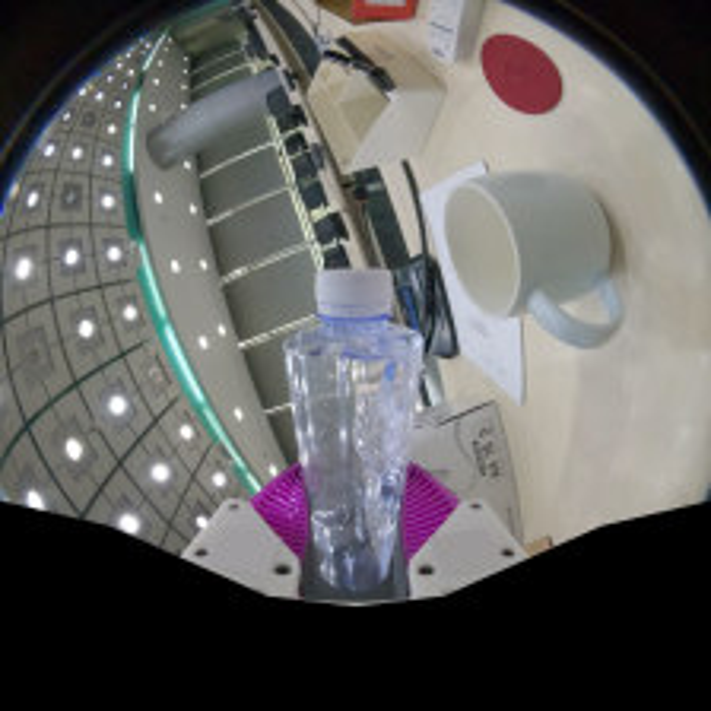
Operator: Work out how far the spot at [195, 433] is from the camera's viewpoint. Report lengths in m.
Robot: Roughly 2.78 m from the viewpoint.
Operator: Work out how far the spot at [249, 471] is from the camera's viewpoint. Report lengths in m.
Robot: Roughly 3.70 m from the viewpoint.
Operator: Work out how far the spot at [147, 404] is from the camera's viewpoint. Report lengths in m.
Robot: Roughly 2.10 m from the viewpoint.
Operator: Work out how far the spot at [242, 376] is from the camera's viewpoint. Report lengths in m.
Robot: Roughly 4.75 m from the viewpoint.
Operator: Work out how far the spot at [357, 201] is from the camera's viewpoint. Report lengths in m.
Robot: Roughly 1.55 m from the viewpoint.
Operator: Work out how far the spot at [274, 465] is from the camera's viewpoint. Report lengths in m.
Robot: Roughly 4.67 m from the viewpoint.
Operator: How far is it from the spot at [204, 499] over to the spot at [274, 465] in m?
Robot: Straight line: 2.33 m.
